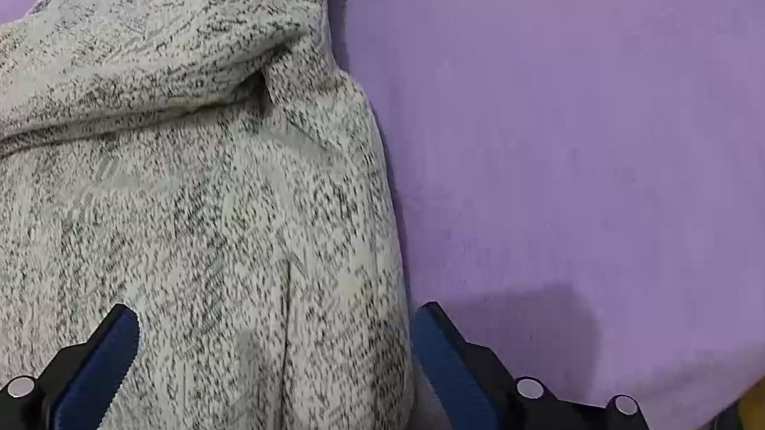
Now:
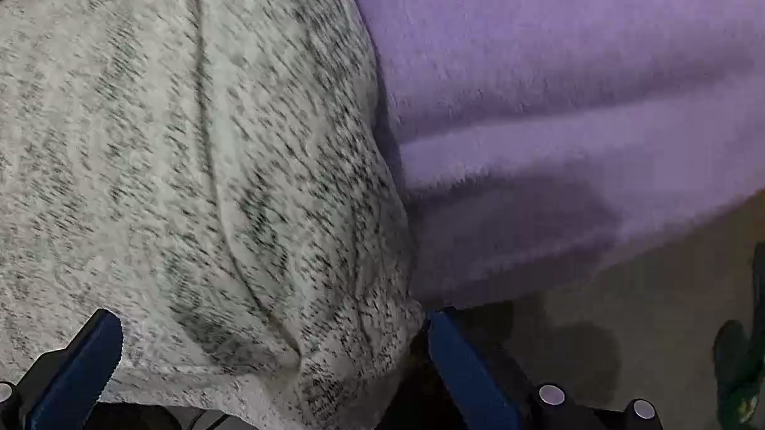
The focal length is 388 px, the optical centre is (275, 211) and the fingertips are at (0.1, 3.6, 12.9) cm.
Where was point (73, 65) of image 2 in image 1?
[158, 297]
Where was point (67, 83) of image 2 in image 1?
[152, 313]
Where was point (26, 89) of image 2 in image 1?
[102, 285]
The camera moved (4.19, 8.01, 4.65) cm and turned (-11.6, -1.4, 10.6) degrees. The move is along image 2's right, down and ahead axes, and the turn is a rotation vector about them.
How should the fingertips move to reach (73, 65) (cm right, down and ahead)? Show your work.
Match in image 1: (158, 297)
Lens distortion: too large to triangulate
Depth by eye ≈ 14.9 cm
Right of the camera ≈ -9.2 cm
Down from the camera ≈ -6.6 cm
From the fingertips = (right, down, depth) - fingertips = (-9.2, -6.6, 14.9) - (0.1, 3.6, 12.9) = (-9.3, -10.2, 2.0) cm
Between the fingers? no
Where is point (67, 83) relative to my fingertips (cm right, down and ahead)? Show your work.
Match in image 1: (152, 313)
Lens distortion: too large to triangulate
Depth by eye ≈ 14.9 cm
Right of the camera ≈ -9.4 cm
Down from the camera ≈ -5.8 cm
From the fingertips = (right, down, depth) - fingertips = (-9.4, -5.8, 14.9) - (0.1, 3.6, 12.9) = (-9.5, -9.4, 2.0) cm
Between the fingers? no
